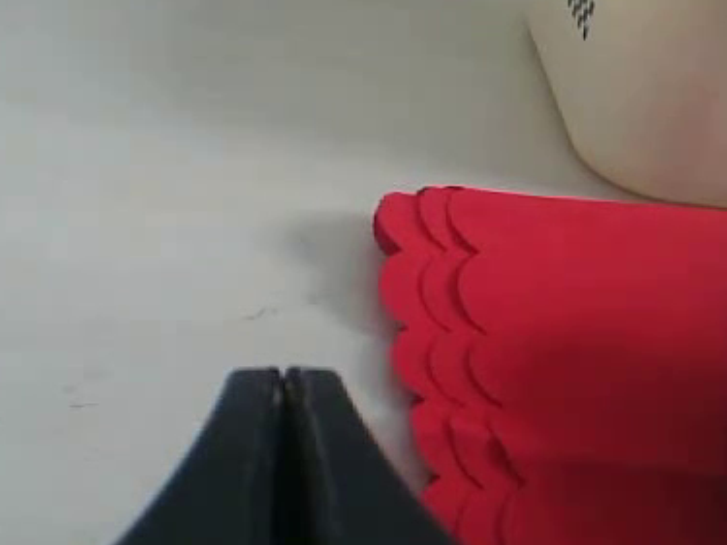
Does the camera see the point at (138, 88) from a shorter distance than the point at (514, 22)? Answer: yes
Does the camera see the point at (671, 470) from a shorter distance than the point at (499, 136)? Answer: yes
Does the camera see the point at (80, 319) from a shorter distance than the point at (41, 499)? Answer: no
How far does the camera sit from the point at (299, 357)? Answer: From where the picture was taken, the point at (299, 357) is about 366 millimetres away.
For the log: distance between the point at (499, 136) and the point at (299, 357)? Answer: From the point at (499, 136) to the point at (299, 357) it is 203 millimetres.
